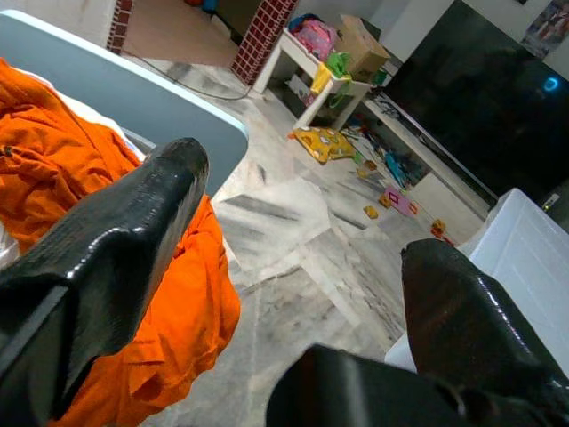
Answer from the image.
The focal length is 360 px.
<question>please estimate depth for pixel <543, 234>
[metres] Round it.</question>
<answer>0.71</answer>
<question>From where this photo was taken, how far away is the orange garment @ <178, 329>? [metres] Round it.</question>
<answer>0.31</answer>
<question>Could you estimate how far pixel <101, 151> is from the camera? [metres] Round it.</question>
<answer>0.37</answer>
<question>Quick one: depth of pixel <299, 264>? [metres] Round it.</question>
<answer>1.37</answer>
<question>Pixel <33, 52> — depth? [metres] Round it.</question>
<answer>0.47</answer>
